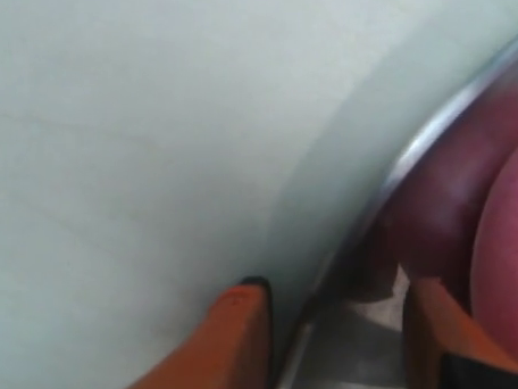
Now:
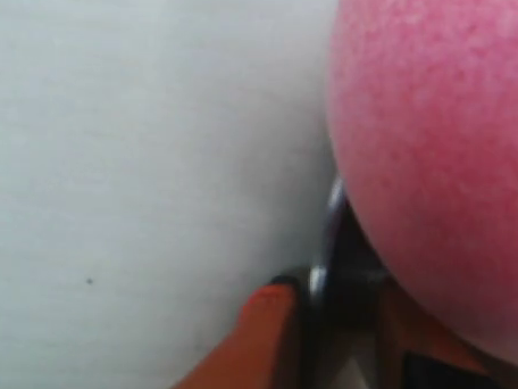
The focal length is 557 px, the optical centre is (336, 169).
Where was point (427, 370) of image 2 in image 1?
on the gripper
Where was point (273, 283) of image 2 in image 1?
on the gripper
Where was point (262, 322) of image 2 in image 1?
on the gripper
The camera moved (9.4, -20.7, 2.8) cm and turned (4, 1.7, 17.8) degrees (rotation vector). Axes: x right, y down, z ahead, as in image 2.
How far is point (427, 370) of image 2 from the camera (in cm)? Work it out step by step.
In image 1: it moves with the camera, so can't triangulate
Depth ~ 8.2 cm
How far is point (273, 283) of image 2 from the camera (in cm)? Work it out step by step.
In image 1: it moves with the camera, so can't triangulate
Depth ~ 11.1 cm
